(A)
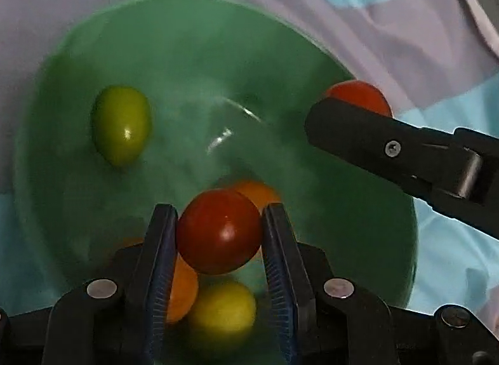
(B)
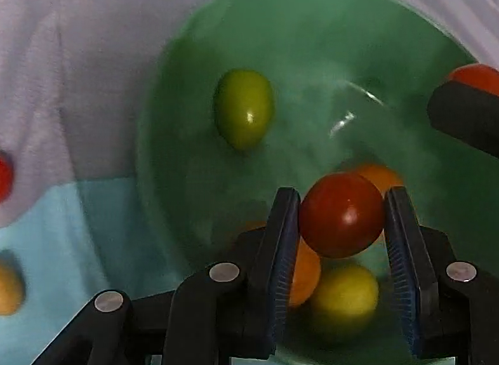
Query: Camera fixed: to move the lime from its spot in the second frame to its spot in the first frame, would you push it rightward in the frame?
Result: no
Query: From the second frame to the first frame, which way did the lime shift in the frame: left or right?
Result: left
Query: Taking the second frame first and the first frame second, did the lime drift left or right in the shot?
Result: left
